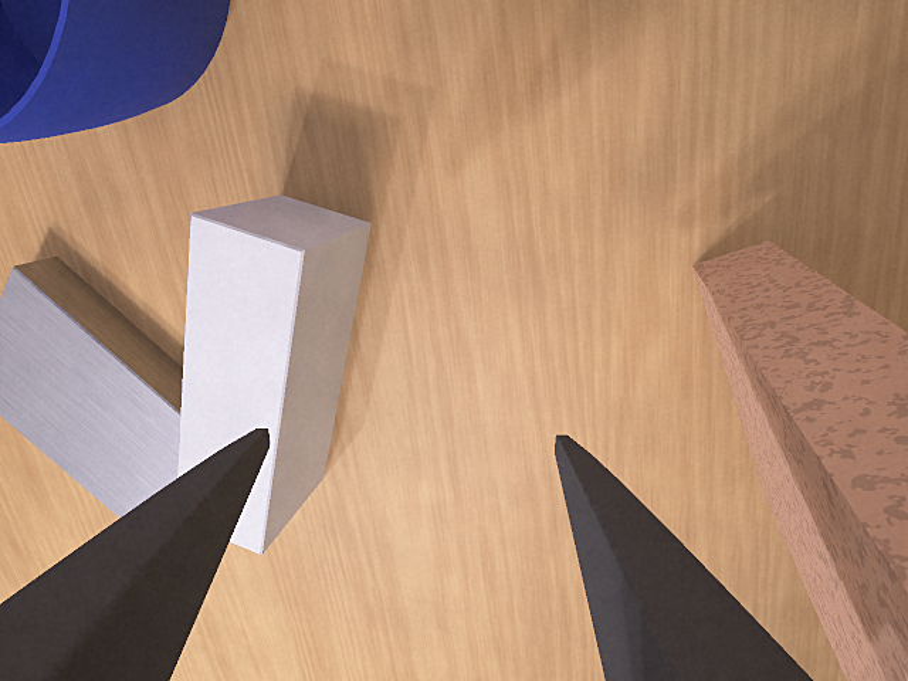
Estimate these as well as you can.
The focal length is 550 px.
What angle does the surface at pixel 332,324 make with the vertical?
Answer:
0 deg
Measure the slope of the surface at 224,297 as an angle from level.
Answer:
0 deg
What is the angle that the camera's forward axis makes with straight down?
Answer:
25 deg
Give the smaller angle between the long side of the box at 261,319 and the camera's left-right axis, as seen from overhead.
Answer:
76 deg
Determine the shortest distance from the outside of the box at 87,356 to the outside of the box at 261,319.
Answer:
7 millimetres
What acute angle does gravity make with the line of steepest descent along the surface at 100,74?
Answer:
4 deg
